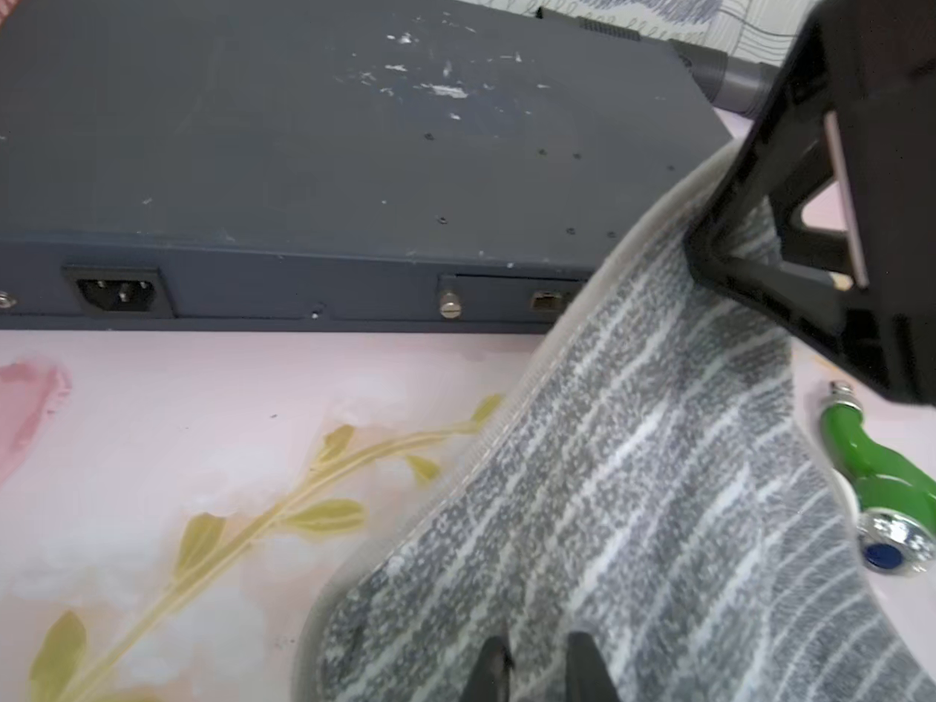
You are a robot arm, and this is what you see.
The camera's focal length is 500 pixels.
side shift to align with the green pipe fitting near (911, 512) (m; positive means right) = +0.170
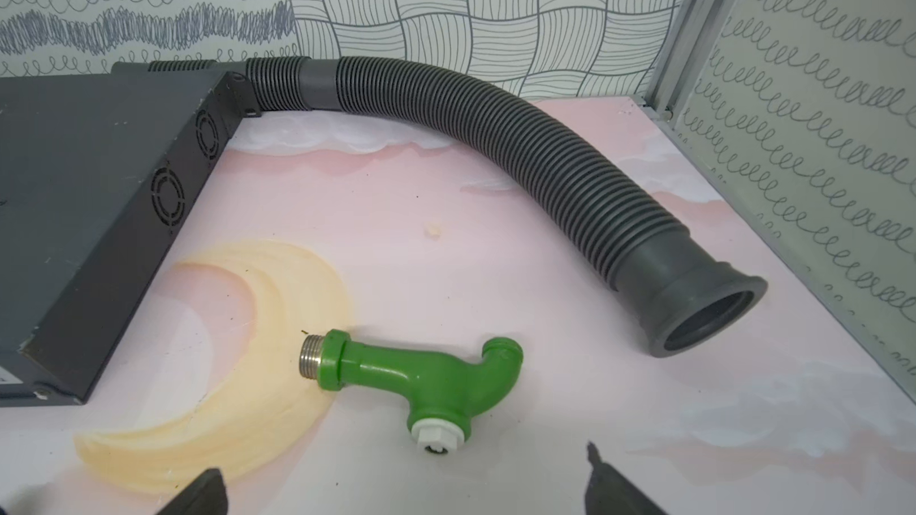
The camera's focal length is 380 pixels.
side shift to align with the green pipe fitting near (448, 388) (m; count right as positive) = +0.019
